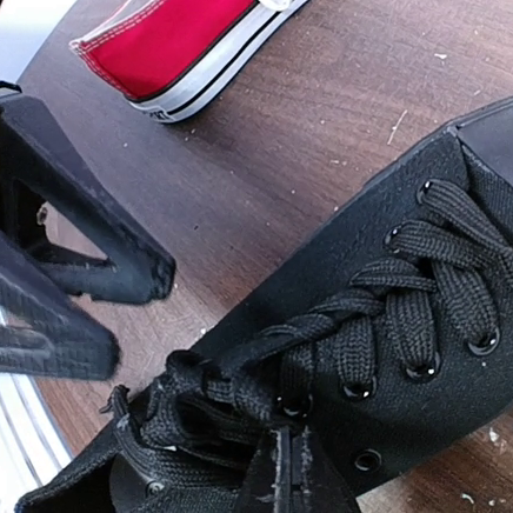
Prompt: A pointer held at the black canvas shoe at (458, 284) should indicate the red shoe at (191, 27). Which way in the image does it aim horizontally, right or left? Format: JSON
Response: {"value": "left"}

Prompt: After swapping the positions of the black canvas shoe at (458, 284) and the red shoe at (191, 27) in an editor, which side of the black canvas shoe at (458, 284) is the red shoe at (191, 27) on, left or right? Format: JSON
Response: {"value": "right"}

